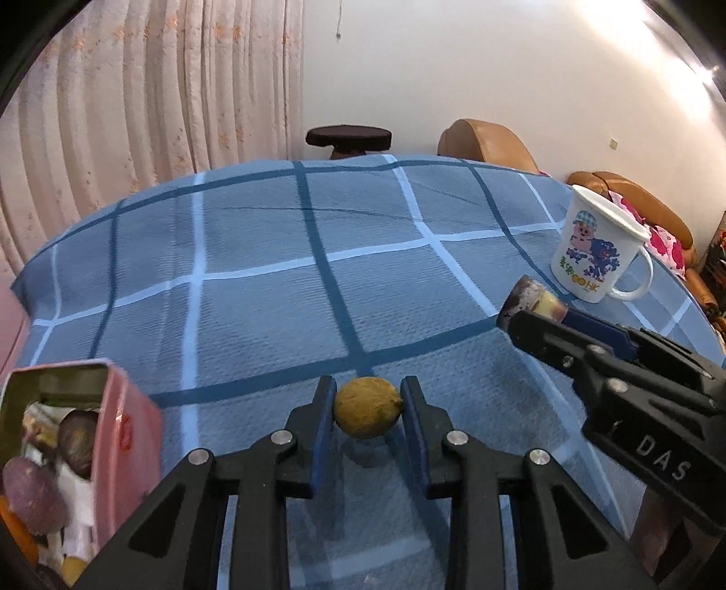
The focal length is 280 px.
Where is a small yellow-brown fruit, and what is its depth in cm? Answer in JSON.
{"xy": [367, 408], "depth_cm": 10.4}
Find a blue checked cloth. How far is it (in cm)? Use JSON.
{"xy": [254, 282], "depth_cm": 20.3}
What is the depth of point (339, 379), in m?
0.152
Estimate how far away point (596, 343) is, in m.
0.082
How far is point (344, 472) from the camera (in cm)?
11.6
